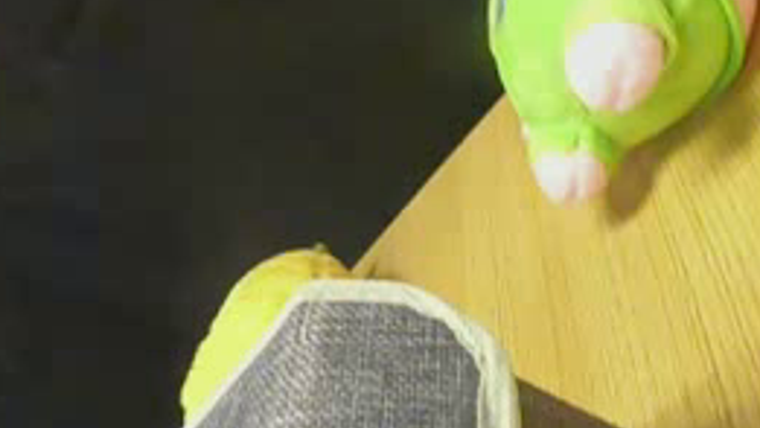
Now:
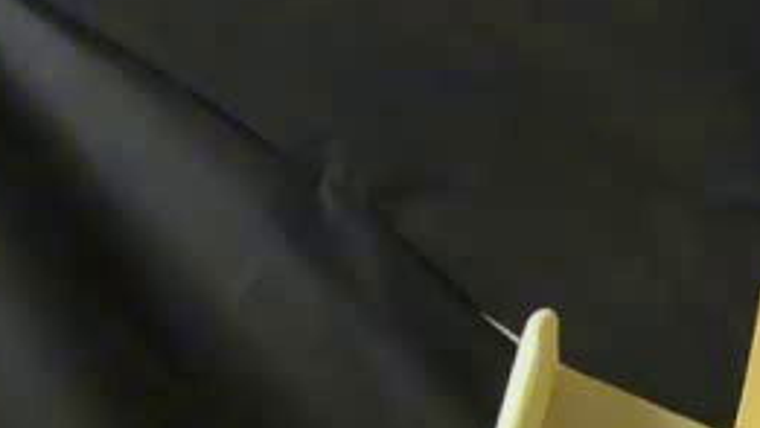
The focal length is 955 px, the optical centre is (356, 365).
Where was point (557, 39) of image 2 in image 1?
[3, 246]
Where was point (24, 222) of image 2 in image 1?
out of view
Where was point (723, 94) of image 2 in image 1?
[142, 259]
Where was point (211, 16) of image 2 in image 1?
out of view
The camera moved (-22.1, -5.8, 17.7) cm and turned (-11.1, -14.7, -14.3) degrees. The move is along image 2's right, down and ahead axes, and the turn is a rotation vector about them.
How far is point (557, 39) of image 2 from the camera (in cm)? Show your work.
Match in image 1: (3, 246)
Lens distortion: too large to triangulate
Depth by eye: about 73.9 cm
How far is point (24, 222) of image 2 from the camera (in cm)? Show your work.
Match in image 1: out of view, so can't triangulate
Depth by eye: about 83.8 cm
